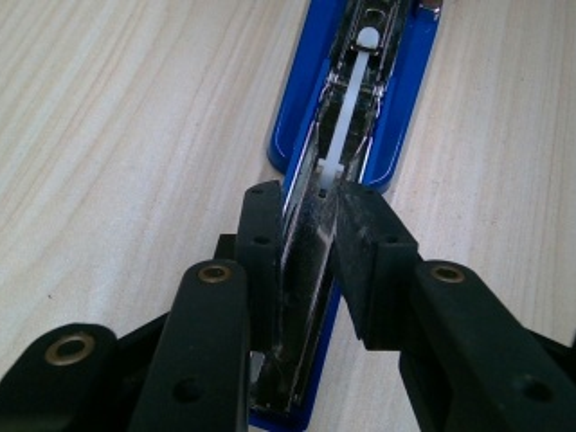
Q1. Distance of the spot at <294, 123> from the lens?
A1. about 5.9 inches

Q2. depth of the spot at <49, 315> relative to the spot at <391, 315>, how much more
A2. about 2.0 inches

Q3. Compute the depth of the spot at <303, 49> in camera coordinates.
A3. about 6.4 inches

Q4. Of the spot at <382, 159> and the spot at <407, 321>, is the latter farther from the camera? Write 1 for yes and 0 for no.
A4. 0

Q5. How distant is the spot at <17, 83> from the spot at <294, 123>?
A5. about 4.6 inches

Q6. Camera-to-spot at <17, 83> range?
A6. about 6.3 inches

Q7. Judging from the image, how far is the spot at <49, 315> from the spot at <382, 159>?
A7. about 5.1 inches

